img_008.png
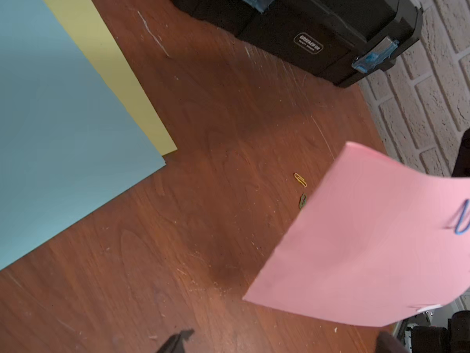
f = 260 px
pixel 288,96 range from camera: 43.2 cm
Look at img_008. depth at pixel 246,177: 33.5 cm
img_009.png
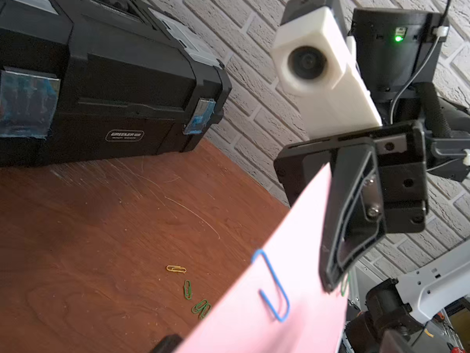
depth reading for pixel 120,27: 37.1 cm
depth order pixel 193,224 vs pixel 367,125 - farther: pixel 193,224
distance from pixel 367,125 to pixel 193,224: 35.2 cm
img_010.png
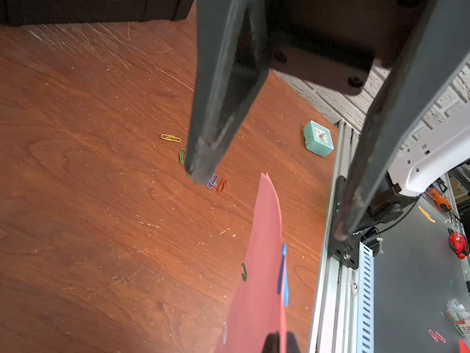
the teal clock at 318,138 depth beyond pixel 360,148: 44.4 cm
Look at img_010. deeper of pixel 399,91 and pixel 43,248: pixel 43,248
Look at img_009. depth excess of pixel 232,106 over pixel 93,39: 35.3 cm
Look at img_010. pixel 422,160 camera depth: 34.9 cm
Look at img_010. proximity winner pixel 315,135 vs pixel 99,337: pixel 99,337
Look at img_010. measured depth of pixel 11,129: 32.7 cm
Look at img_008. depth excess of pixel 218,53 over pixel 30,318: 17.0 cm
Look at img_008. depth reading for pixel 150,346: 22.9 cm
